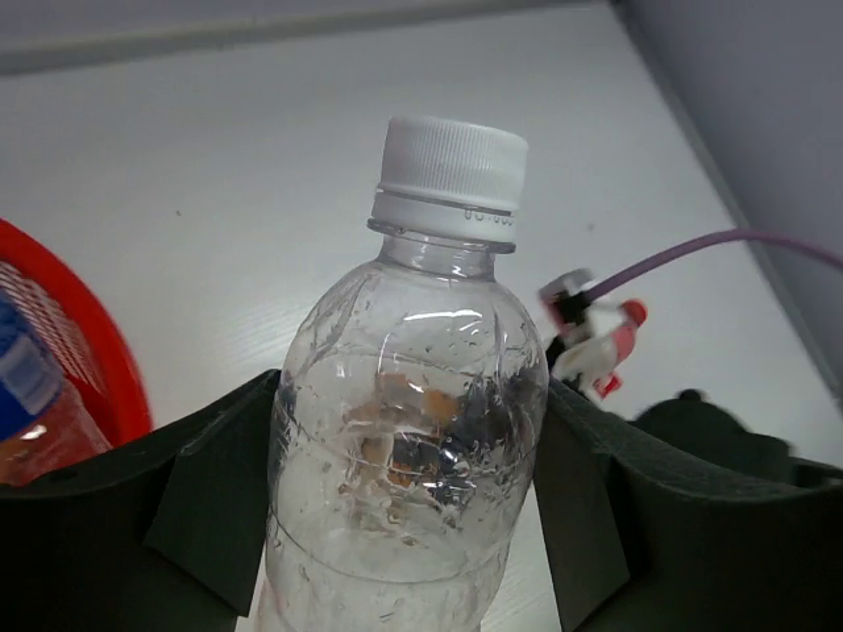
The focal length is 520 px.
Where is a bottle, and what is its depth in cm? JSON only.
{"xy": [411, 400], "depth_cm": 10.1}
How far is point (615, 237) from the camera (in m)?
0.626
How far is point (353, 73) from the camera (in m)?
0.574
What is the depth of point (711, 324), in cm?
63.7
